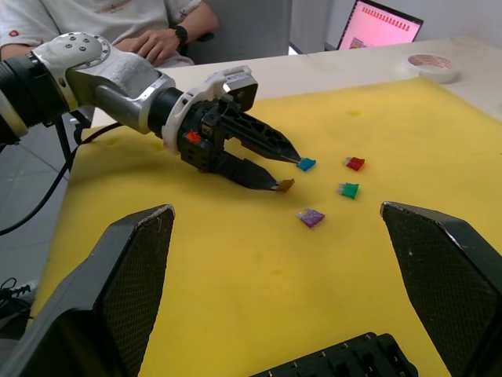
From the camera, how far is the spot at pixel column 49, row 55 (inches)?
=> approx. 10.9 inches
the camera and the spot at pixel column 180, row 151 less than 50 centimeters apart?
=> yes
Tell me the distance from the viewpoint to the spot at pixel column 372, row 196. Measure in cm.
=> approx. 29.8 centimeters
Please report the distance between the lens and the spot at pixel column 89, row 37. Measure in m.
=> approx. 0.296 meters
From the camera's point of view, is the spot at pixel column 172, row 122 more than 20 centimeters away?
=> yes
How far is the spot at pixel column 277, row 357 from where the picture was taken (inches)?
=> approx. 7.3 inches
